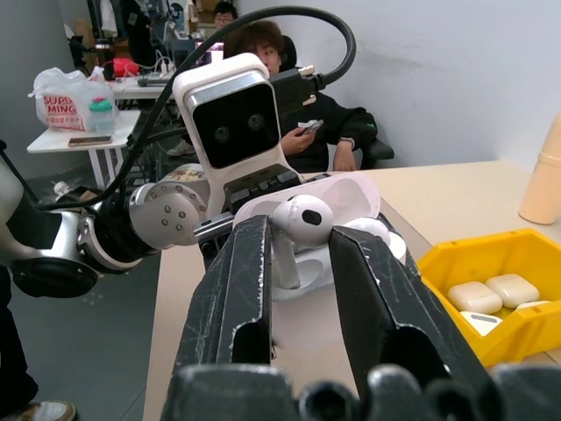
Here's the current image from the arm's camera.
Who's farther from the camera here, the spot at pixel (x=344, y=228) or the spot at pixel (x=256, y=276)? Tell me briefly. The spot at pixel (x=344, y=228), by depth.
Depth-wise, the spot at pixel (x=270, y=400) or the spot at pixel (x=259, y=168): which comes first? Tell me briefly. I'd say the spot at pixel (x=270, y=400).
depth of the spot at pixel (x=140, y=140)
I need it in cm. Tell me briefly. 23.0 centimeters, roughly.
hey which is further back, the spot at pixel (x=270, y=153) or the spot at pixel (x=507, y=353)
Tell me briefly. The spot at pixel (x=507, y=353) sits farther back.
